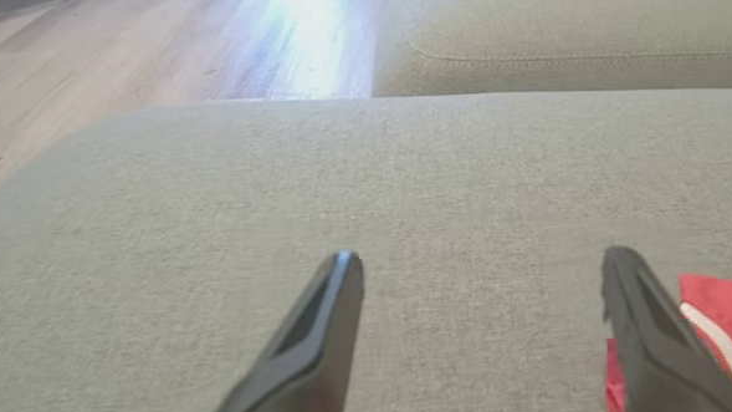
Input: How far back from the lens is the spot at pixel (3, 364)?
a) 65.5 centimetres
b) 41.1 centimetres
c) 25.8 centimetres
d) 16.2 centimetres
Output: c
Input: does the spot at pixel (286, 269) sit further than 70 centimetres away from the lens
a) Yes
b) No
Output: b
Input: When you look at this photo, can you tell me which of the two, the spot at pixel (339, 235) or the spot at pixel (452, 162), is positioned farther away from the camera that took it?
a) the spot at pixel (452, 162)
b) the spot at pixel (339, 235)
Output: a
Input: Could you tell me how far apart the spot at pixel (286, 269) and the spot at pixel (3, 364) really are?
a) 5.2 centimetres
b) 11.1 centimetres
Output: b
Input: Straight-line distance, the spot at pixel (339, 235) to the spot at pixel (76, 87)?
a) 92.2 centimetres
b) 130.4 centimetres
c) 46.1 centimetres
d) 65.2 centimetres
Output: b
